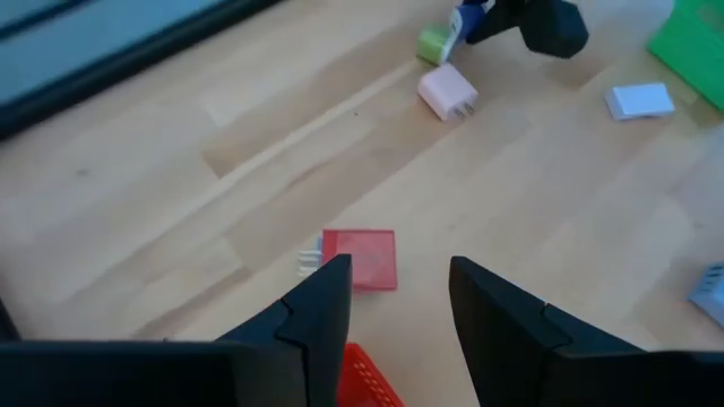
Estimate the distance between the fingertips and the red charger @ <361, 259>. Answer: 6.4 in
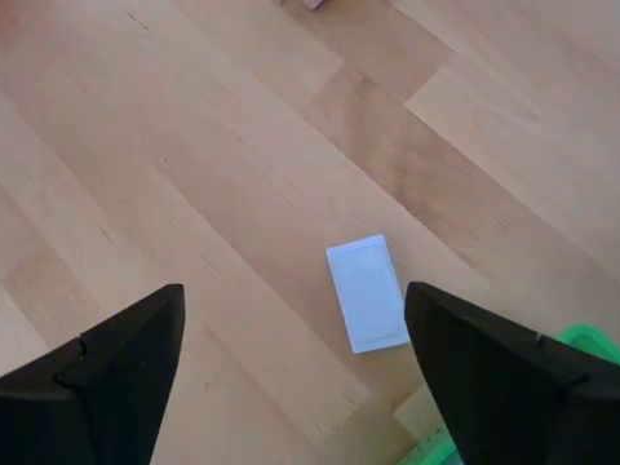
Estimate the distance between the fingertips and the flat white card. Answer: 5.5 in
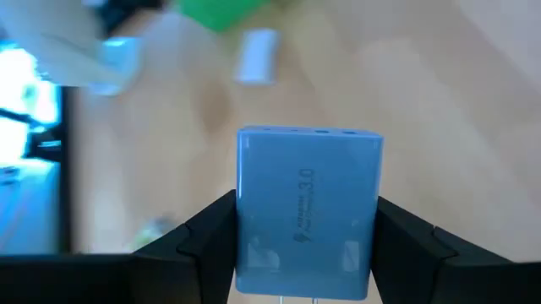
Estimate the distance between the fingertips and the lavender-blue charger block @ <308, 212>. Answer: 1.0 in
